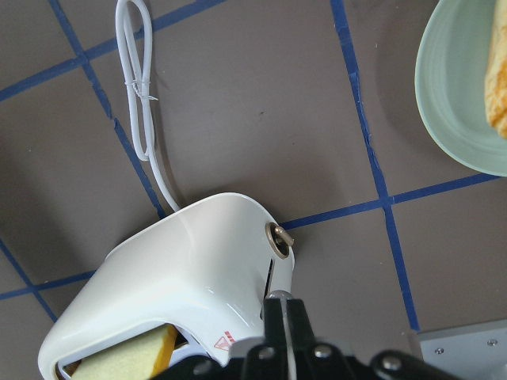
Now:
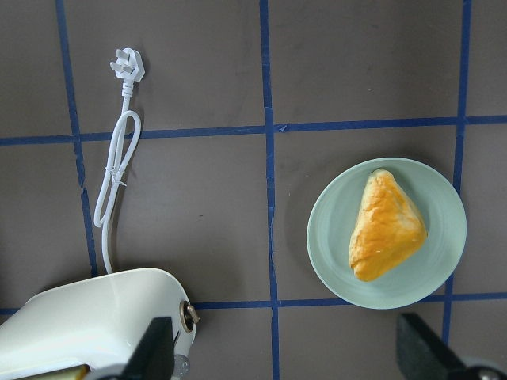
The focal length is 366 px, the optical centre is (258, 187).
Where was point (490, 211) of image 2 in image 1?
out of view
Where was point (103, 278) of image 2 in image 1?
[171, 217]
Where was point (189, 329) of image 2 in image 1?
[285, 255]
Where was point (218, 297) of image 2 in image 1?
[311, 209]
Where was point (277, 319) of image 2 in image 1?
[393, 220]
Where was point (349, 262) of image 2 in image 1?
[489, 118]
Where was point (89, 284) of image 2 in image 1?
[159, 228]
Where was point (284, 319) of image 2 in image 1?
[403, 218]
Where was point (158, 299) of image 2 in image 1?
[236, 228]
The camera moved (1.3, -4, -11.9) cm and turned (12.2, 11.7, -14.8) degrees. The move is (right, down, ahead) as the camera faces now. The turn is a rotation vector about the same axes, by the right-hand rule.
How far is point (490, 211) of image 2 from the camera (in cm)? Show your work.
Same point in image 1: out of view, so can't triangulate
Depth ≈ 47.2 cm
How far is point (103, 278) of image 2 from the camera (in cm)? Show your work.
Same point in image 1: (171, 217)
Lens distortion: small
With the camera's turn undone = (171, 217) rotated by (-12.2, -11.7, 14.8) degrees = (66, 266)
Disparity in x = 66 - 103 = -37 px
Pixels from centre = 66 - 258 = -192 px
Depth = (focal length * move right - pixels from centre * move ahead) / disparity = (366 * 1.3 - (-192) * (-11.9)) / (-37) = (475.8 - 2284.8) / (-37) = -1809 / (-37) = 48.9 cm
